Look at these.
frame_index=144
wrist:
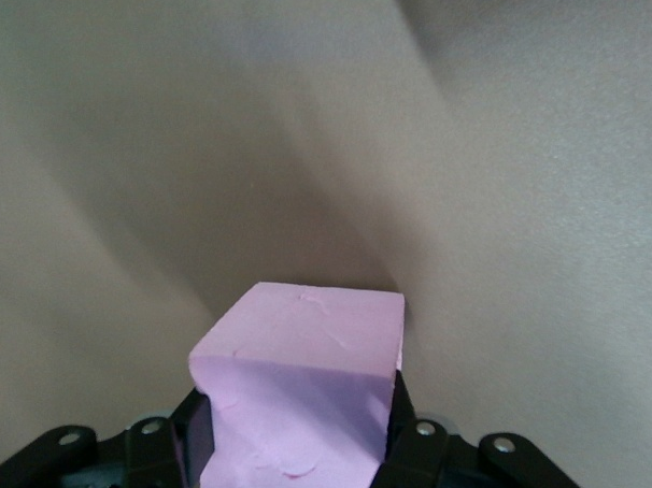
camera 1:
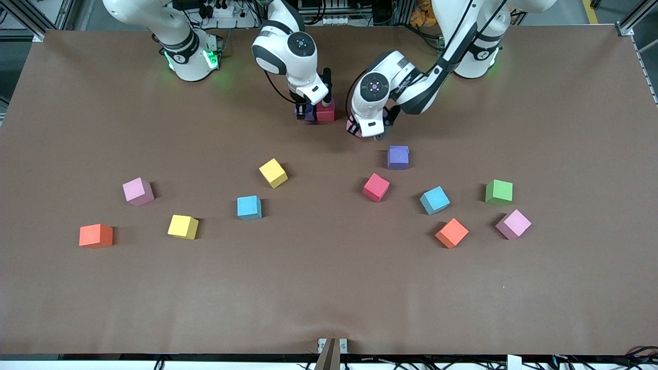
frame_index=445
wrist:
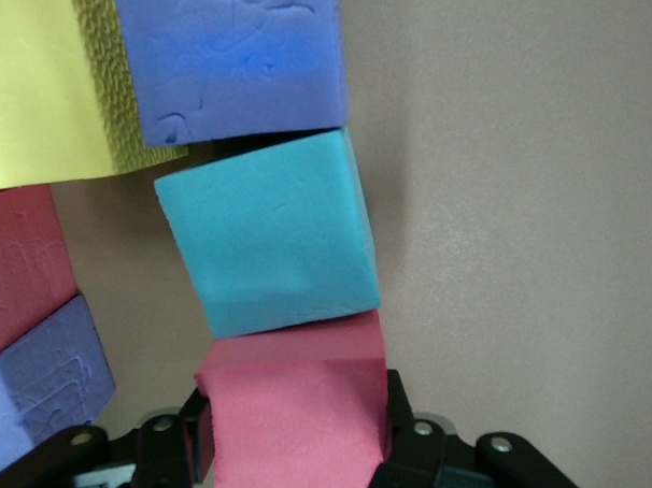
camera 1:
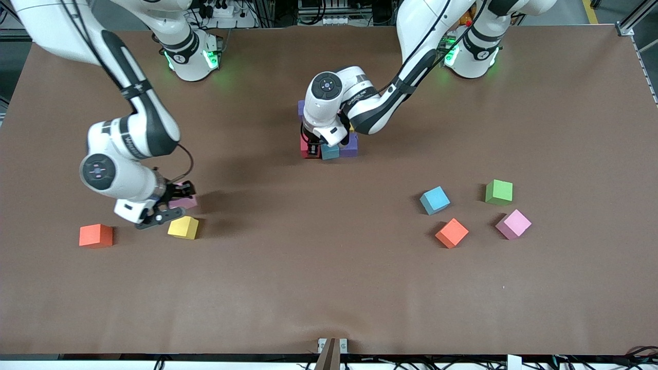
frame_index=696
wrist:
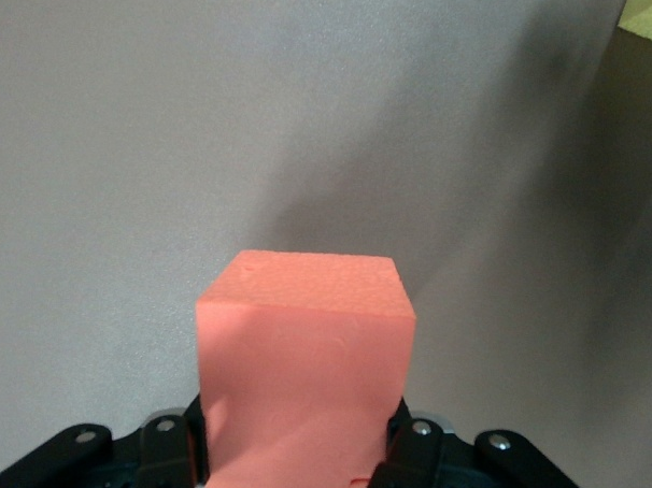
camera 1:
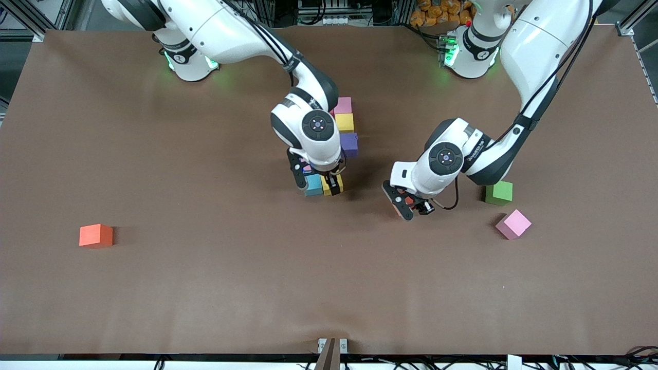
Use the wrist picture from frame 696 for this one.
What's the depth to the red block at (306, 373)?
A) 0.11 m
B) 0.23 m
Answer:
A
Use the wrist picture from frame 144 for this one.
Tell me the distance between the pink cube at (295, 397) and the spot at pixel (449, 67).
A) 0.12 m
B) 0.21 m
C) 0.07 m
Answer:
A
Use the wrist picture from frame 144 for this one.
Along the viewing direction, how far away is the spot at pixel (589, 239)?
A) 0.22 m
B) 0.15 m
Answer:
B
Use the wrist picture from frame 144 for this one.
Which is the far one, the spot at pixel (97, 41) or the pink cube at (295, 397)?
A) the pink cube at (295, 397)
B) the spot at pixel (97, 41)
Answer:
B
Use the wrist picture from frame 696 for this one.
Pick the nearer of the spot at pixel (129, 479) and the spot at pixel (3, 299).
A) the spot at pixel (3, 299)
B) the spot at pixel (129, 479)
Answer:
B
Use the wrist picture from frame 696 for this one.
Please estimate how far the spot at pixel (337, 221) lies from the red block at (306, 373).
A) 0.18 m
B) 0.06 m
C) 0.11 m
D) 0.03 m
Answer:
C
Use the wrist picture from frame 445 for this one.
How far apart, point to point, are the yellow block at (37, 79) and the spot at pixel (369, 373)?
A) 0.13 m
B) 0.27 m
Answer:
A
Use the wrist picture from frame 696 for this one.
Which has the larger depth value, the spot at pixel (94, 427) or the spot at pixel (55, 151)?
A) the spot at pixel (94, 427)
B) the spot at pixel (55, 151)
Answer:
B
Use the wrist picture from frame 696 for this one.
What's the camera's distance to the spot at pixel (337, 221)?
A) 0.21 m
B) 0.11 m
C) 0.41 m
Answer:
A
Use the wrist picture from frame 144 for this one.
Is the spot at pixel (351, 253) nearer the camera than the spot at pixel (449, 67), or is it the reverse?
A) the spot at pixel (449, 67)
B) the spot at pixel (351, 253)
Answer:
A
